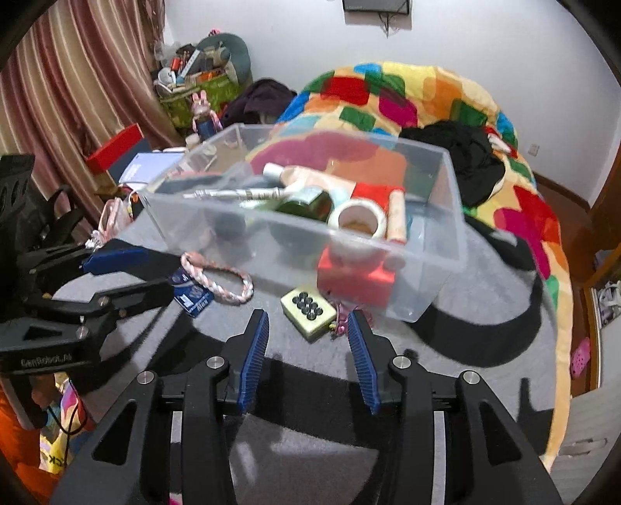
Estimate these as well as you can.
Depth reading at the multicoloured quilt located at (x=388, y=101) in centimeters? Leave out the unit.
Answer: 60.3
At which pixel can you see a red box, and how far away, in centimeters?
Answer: (x=115, y=150), 72.1 cm
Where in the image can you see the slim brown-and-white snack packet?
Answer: not found
